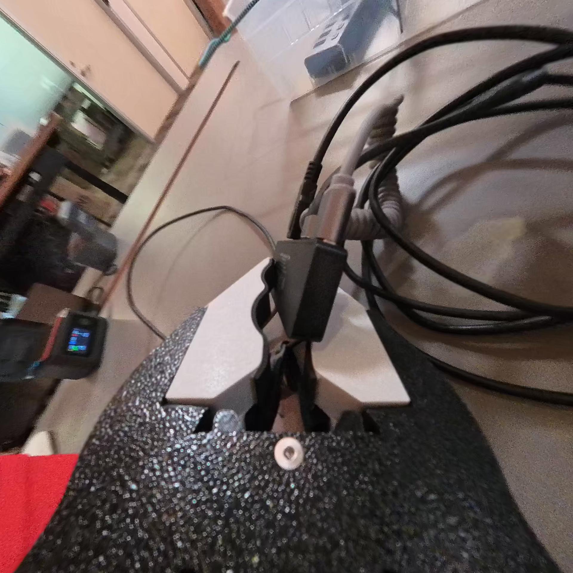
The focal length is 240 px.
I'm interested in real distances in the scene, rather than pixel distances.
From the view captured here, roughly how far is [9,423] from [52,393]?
0.07 m

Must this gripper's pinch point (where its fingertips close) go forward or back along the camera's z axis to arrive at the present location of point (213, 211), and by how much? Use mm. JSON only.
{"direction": "forward", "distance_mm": 153}

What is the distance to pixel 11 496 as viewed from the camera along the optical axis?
12.2cm

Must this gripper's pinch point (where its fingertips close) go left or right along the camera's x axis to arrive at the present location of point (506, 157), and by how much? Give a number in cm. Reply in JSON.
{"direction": "right", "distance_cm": 13.0}

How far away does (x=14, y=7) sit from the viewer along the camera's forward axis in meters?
2.38

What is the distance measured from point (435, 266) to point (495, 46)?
19.5 centimetres

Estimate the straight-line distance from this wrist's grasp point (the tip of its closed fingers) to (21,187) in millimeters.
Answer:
1725

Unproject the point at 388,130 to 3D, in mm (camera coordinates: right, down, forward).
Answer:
(59, -90, 139)

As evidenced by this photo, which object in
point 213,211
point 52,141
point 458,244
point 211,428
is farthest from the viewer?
point 52,141

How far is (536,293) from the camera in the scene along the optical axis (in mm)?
113

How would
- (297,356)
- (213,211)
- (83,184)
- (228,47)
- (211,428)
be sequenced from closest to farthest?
1. (211,428)
2. (297,356)
3. (213,211)
4. (228,47)
5. (83,184)

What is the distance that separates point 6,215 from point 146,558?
1.75 m

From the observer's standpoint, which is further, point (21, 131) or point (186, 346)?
point (21, 131)

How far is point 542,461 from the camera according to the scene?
93mm

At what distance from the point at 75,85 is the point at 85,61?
0.29m

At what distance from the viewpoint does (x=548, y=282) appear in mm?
112

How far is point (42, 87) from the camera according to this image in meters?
2.63

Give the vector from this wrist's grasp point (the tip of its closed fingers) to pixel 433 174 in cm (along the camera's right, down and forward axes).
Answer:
(10.0, -6.1, 1.1)

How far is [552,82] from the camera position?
0.441ft

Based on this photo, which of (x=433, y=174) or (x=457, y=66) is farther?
(x=457, y=66)

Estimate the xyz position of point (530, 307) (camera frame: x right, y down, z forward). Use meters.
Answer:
(0.101, 0.009, 0.100)

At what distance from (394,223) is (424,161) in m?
0.07

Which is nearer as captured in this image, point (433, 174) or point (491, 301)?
point (491, 301)

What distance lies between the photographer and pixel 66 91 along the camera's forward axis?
278.2 cm

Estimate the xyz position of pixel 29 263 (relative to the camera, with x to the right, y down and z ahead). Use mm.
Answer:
(-1389, -127, 1301)

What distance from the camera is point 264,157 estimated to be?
0.948 ft

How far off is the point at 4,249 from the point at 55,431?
137.4 cm
